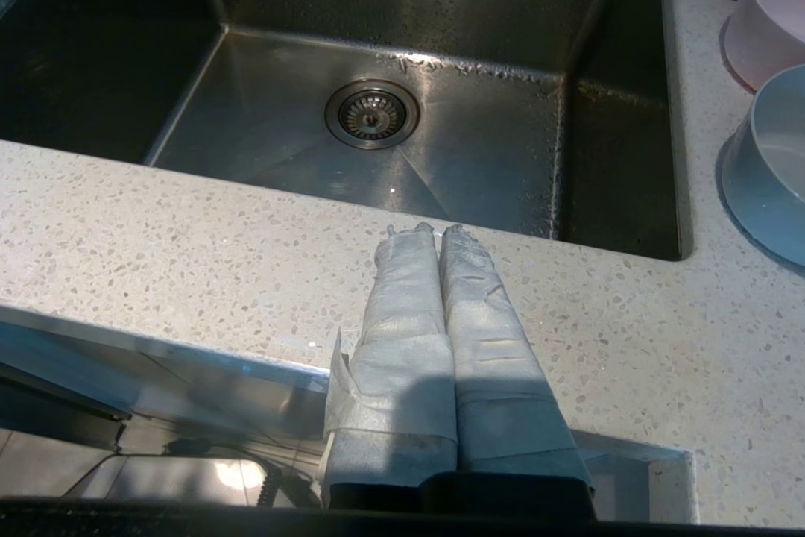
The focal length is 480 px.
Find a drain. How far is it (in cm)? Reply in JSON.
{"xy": [371, 114], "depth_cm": 59.9}
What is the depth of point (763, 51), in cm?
30.3
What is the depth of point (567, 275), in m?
0.249
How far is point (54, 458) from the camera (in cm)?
95.0
